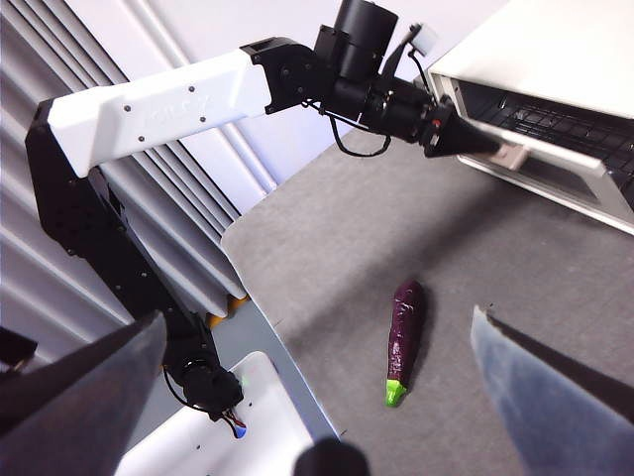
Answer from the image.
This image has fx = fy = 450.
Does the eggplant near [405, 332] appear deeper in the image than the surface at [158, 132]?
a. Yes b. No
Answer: a
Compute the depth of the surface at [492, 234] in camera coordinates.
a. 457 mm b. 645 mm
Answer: b
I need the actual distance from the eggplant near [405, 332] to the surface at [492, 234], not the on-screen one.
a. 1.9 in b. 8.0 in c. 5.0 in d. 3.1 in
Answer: b
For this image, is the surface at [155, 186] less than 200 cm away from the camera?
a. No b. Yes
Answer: b
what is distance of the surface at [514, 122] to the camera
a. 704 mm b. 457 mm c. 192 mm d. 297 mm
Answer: a
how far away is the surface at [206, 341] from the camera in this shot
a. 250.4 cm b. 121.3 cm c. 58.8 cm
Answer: c
